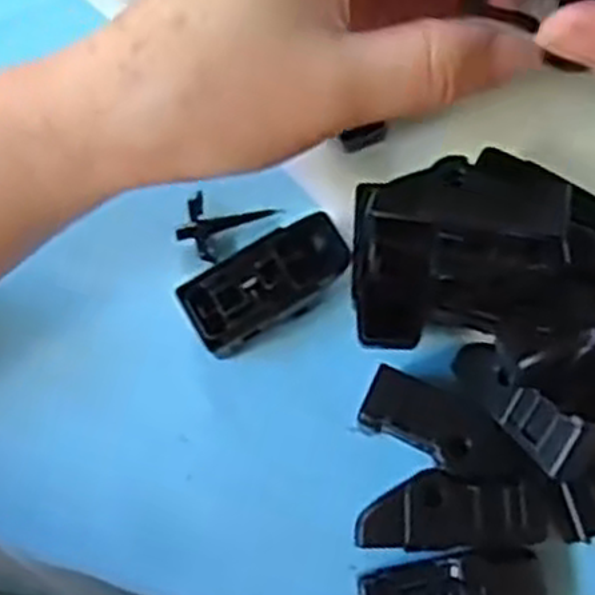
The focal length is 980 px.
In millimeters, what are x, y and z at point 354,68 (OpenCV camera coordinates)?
(12, -51, 212)

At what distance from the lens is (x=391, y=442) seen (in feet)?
0.926

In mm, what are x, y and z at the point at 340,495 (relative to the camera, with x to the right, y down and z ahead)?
(12, 56, 281)

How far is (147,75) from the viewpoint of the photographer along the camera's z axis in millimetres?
213

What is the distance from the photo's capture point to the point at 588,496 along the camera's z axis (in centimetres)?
25.5

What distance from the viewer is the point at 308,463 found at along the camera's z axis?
0.283 metres

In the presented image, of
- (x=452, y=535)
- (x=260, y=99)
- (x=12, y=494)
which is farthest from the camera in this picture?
(x=12, y=494)

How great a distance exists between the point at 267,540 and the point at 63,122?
0.130 meters

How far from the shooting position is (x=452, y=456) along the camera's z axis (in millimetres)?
260

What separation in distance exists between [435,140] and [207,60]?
0.114 m

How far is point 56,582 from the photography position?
0.354m

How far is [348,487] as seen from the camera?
0.281 metres

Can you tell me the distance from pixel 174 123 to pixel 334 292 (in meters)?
0.096

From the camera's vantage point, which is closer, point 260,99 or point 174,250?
point 260,99

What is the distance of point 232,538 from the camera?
0.920 feet

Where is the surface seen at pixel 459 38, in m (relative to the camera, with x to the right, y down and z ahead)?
(0.037, -0.059, 0.217)

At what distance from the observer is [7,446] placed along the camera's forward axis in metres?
0.288

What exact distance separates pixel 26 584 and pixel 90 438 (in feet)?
0.299

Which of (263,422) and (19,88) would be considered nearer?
(19,88)

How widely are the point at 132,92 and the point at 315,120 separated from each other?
0.041 meters

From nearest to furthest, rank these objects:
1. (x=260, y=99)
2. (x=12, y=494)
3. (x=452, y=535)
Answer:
(x=260, y=99) → (x=452, y=535) → (x=12, y=494)

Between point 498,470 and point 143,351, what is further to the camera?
point 143,351
